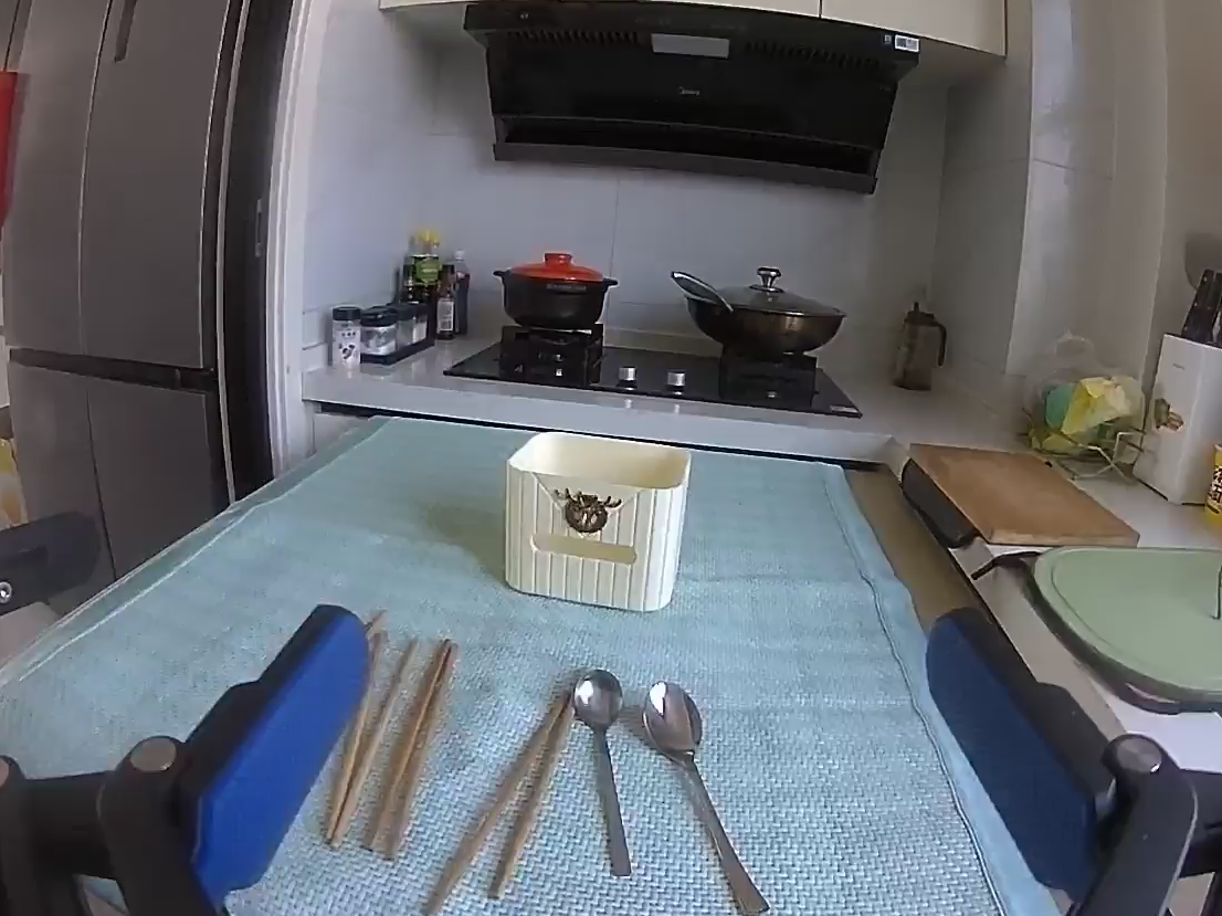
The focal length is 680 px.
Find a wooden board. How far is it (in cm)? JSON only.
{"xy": [1014, 498], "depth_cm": 72.5}
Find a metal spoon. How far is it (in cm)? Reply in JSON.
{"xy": [670, 717], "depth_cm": 43.4}
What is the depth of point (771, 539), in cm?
77.9
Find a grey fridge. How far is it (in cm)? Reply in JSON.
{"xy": [130, 44], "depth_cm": 93.1}
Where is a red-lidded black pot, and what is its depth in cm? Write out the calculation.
Position in the image: (554, 294)
Edges: (504, 288), (606, 293)
Size in the image = √((606 − 504)² + (293 − 288)²) = 102 px
Real size ≈ 20.0 cm
Depth = focal length × real size ÷ size in the image = 680 × 20.0 ÷ 102 = 133.3 cm
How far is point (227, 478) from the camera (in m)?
1.100
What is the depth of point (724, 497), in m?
0.891
